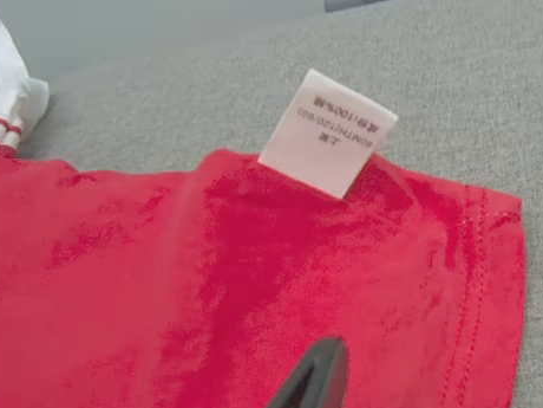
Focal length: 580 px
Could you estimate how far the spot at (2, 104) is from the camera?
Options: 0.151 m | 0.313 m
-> 0.313 m
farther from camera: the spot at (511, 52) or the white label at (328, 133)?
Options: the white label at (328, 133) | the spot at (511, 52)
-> the spot at (511, 52)
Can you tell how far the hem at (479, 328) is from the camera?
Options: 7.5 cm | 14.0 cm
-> 14.0 cm
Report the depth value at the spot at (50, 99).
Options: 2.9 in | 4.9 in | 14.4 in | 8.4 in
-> 14.4 in
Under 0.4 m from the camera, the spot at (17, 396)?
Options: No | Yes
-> Yes
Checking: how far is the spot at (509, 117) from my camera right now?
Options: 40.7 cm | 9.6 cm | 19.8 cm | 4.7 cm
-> 19.8 cm
